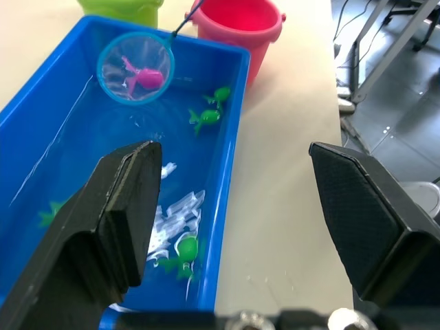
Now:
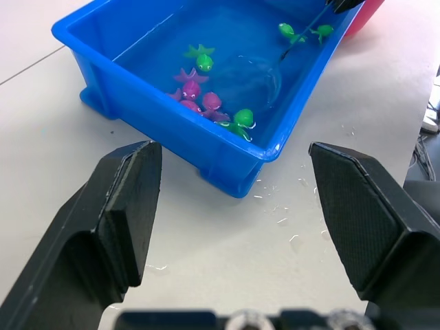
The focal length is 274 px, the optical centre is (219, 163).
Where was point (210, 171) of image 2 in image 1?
out of view
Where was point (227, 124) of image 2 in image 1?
hidden
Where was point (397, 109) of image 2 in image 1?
hidden
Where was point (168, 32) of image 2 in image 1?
[28, 162]
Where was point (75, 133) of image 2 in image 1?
out of view
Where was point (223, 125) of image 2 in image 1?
hidden
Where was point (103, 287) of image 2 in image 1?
on the gripper
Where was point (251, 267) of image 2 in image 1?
out of view
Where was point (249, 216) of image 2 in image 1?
out of view
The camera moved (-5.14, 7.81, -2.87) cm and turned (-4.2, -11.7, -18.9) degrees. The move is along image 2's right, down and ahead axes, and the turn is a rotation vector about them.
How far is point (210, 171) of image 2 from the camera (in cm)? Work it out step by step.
Match in image 1: out of view, so can't triangulate
Depth ≈ 23.7 cm
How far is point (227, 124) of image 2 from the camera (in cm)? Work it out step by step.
Match in image 1: hidden, so can't triangulate
Depth ≈ 25.6 cm
